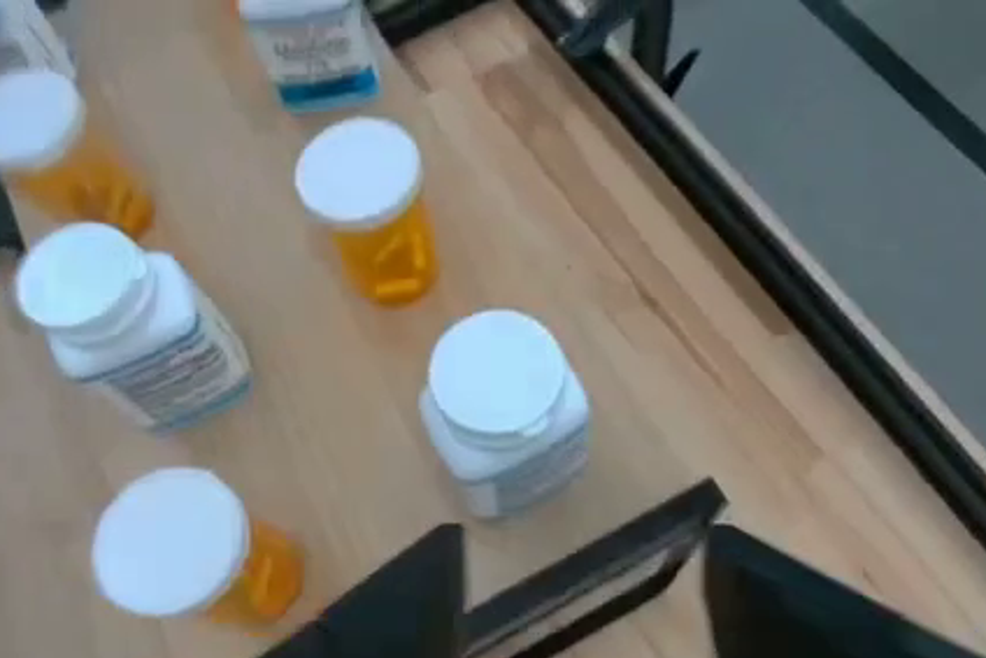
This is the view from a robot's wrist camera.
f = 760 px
**Question:** Would a gripper moving from the white bottle near (505, 405) to the round white cap near (24, 108) need to go leftward in the frame?
**Answer:** yes

**Question:** From the camera's view, which way should the white bottle near (505, 405) not be slid if it is meant to get closer to the round white cap near (24, 108) sideways: right or left?
**Answer:** right

